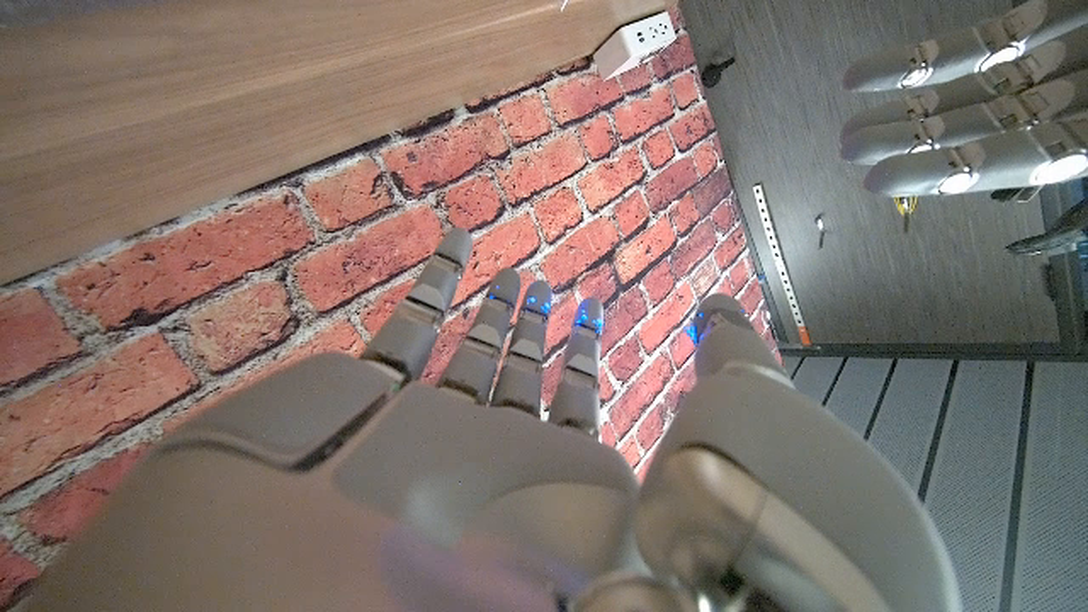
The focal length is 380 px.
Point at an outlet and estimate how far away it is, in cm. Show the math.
Position in the image: (643, 36)
Opposite edges: (595, 63), (672, 24)
Span in the image = √((672 − 595)² + (63 − 24)²) = 86 px
True span ≈ 15.1 cm
Depth = focal length × true span / span in the image = 380 × 15.1 / 86 = 66.7 cm
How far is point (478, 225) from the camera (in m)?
0.53
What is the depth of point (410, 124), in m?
0.48
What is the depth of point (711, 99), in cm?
181.8
